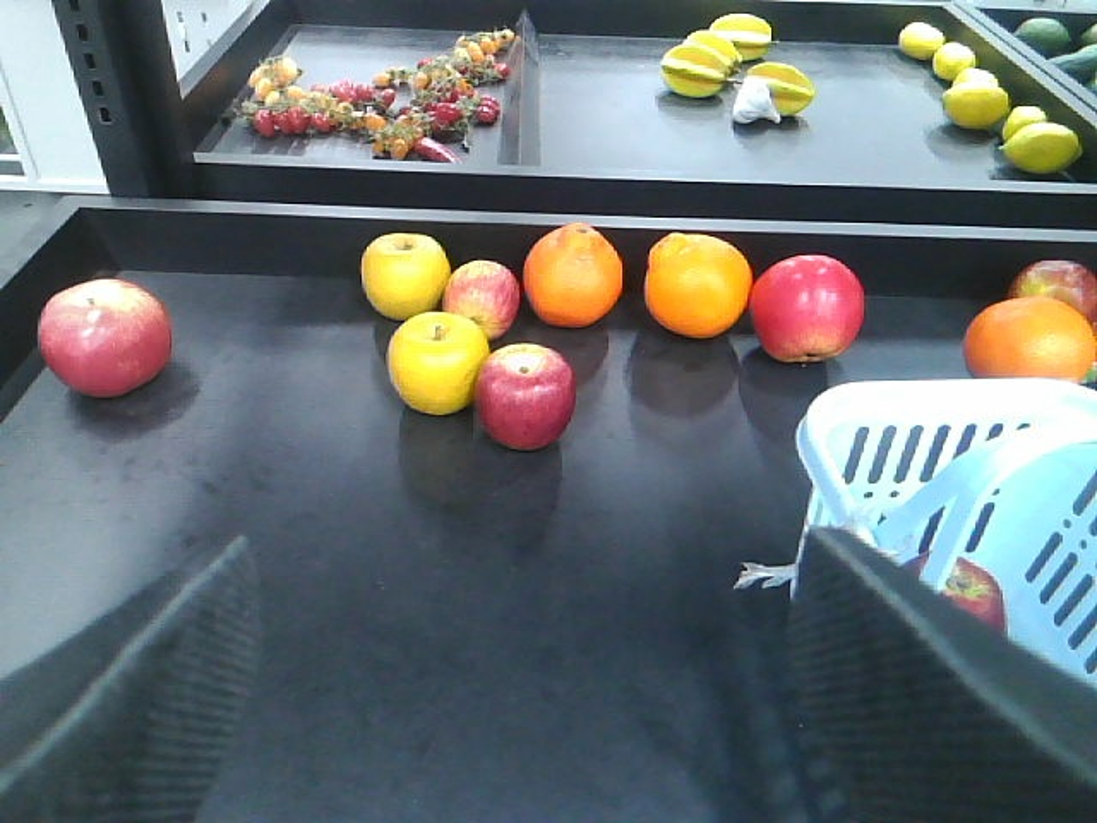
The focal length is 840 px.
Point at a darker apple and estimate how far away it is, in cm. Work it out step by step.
Location: (806, 299)
Edges: (807, 254), (807, 360)
Apparent size = 360 - 254 = 106 px
Real size ≈ 8.9 cm
Depth = focal length × real size / apparent size = 840 × 8.9 / 106 = 70.5 cm
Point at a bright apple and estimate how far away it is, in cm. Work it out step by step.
Location: (105, 330)
Edges: (104, 278), (104, 396)
Apparent size = 396 - 278 = 118 px
Real size ≈ 9.1 cm
Depth = focal length × real size / apparent size = 840 × 9.1 / 118 = 64.8 cm
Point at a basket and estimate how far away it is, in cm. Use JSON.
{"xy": [977, 470], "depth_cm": 33.0}
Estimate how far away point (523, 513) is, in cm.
59.2
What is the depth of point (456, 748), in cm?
45.5
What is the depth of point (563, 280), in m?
0.733
